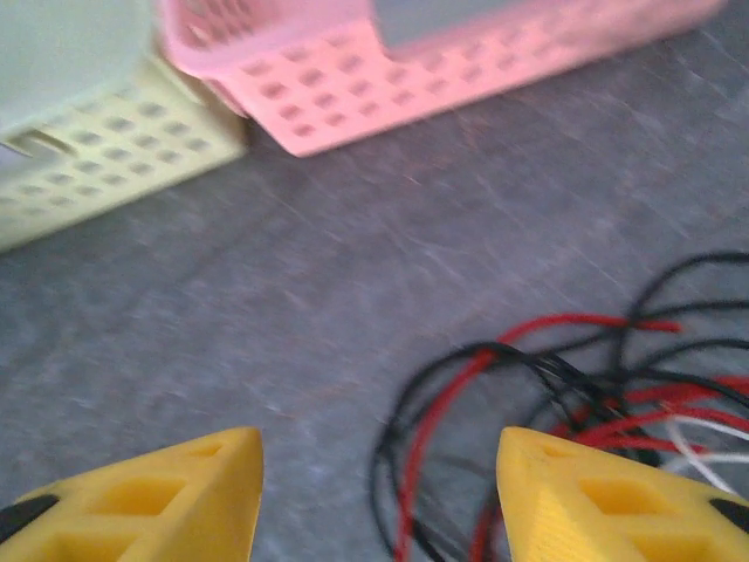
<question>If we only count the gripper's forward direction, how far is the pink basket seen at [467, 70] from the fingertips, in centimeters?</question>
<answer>12.9 centimeters</answer>
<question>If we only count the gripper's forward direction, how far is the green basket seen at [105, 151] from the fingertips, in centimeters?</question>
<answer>12.4 centimeters</answer>
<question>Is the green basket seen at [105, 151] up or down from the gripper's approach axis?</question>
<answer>up</answer>
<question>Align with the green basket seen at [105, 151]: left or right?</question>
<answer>left</answer>
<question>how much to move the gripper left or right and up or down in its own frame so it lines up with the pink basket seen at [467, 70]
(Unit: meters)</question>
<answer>right 0.034 meters, up 0.067 meters</answer>
